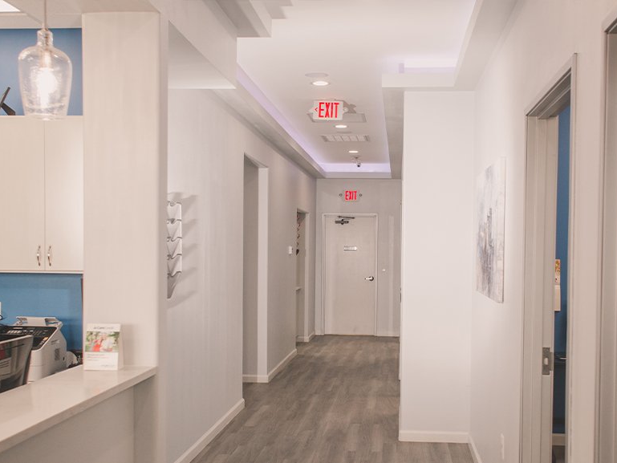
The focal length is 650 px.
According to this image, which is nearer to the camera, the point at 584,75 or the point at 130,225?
the point at 584,75

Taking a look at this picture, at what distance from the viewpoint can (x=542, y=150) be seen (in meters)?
3.06

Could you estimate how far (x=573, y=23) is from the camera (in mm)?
2177

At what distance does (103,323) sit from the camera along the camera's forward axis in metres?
2.62

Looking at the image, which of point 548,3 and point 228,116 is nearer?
point 548,3

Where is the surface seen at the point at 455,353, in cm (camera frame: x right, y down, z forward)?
(116, 96, 515)

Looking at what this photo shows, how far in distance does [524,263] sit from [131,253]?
180 centimetres

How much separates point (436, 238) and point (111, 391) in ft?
11.2

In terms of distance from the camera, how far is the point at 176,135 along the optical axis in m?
4.34

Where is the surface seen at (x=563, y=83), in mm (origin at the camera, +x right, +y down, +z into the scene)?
(920, -535, 2363)

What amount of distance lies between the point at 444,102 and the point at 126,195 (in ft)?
10.6

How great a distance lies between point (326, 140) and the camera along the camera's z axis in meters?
8.68

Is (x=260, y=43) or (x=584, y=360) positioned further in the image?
(x=260, y=43)

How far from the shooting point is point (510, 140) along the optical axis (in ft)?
11.5

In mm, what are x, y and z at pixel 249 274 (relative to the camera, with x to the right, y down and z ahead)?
(-685, 499, 7499)

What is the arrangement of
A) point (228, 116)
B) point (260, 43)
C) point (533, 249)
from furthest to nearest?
point (228, 116), point (260, 43), point (533, 249)

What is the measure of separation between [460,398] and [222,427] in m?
2.00

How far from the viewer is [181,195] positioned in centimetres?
446

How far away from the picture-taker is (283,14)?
3.79 meters

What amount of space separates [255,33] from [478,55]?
4.61 ft

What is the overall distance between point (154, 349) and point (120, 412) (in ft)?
0.87

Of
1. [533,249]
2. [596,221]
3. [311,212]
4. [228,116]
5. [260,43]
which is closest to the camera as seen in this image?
[596,221]

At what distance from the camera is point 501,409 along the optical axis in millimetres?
3678
